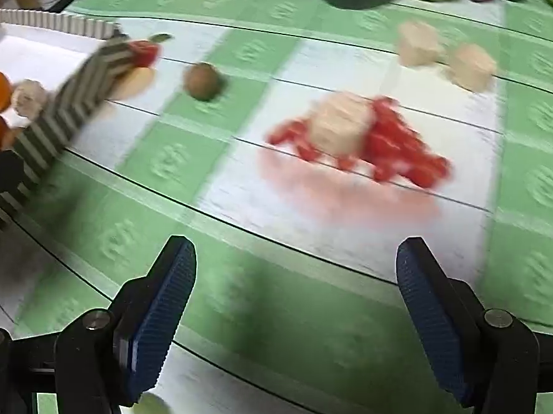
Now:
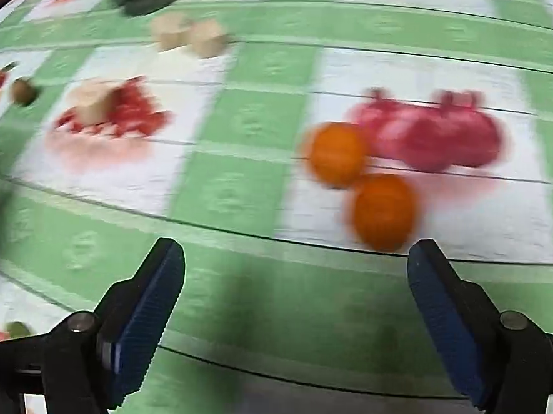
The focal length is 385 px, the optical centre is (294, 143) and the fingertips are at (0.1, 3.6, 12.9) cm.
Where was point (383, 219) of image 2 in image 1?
out of view
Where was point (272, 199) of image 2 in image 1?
out of view
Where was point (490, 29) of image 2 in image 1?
out of view
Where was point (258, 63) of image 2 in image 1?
[530, 112]
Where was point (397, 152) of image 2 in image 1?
out of view
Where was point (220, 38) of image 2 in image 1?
[491, 71]
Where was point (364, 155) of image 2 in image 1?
out of view
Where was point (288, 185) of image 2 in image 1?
out of view
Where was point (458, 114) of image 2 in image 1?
out of view
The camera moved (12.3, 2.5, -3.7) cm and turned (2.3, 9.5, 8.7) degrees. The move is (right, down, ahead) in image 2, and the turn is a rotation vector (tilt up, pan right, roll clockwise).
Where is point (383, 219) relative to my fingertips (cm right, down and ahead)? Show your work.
Same point in image 1: out of view, so can't triangulate
Depth by eye ≈ 14.5 cm
Right of the camera ≈ 3.5 cm
Down from the camera ≈ 3.0 cm
Offset = (right, down, depth) − fingertips = (3.5, 3.0, 14.5) − (0.1, 3.6, 12.9) = (3.4, -0.6, 1.6) cm
Between the fingers? no
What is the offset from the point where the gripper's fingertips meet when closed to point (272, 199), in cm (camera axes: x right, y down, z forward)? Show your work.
Same point in image 1: out of view, so can't triangulate
Depth by eye ≈ 18.3 cm
Right of the camera = (x − centre x) × depth ÷ focal length = (272 − 294) × 18.3 ÷ 385 = -1.0 cm
Down from the camera = (y − centre y) × depth ÷ focal length = (199 − 143) × 18.3 ÷ 385 = 2.7 cm
Offset = (right, down, depth) − fingertips = (-1.0, 2.7, 18.3) − (0.1, 3.6, 12.9) = (-1.1, -0.9, 5.4) cm
Between the fingers? no
